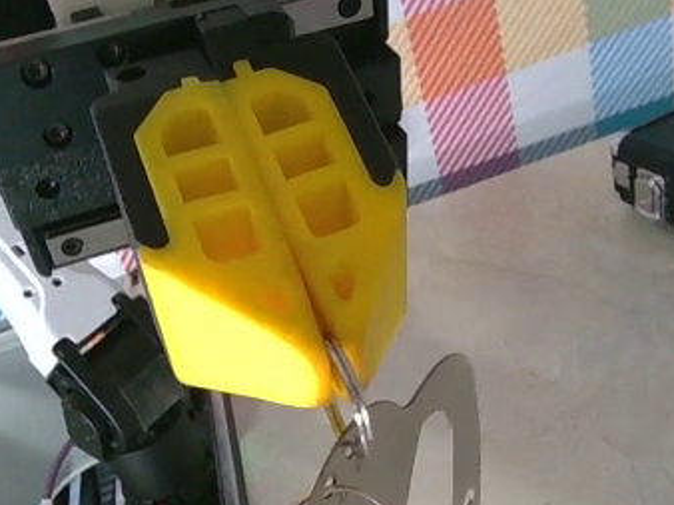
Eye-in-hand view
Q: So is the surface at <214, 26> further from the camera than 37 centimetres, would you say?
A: nope
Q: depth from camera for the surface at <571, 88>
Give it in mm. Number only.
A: 835
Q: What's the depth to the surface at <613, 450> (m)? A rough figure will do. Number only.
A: 0.49
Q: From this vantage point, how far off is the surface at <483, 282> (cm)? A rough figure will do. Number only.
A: 66
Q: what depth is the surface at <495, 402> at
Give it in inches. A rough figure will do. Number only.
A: 22
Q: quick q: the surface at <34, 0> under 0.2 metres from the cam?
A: nope
